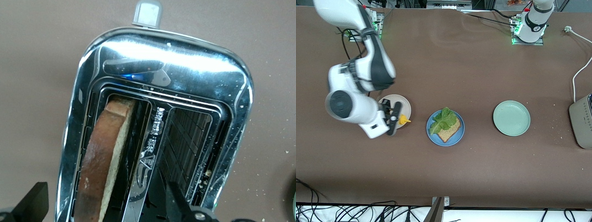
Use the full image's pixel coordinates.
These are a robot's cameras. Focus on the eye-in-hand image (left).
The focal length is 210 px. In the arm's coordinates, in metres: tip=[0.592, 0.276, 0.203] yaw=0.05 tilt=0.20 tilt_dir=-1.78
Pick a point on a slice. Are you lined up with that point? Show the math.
Slice: pixel (109, 160)
Going straight down, the gripper lands at: (107, 187)
Error right in the image ≈ 0.005 m
Error up in the image ≈ 0.032 m
Image right, in the arm's axes = (cos(yaw), sin(yaw)) = (cos(0.05), sin(0.05)) = (0.999, 0.050)
Image up, in the arm's axes = (-sin(yaw), cos(yaw)) = (-0.050, 0.999)
Move = error right · image right + error up · image up = 0.005 · (0.999, 0.050) + 0.032 · (-0.050, 0.999) = (0.003, 0.032) m
Target = tip + move = (0.592, 0.276) + (0.003, 0.032) = (0.595, 0.308) m
Length of the move = √(0.003² + 0.032²) = 0.032 m
Lined up (within 0.02 m)? 0.032 ≥ 0.02, so no
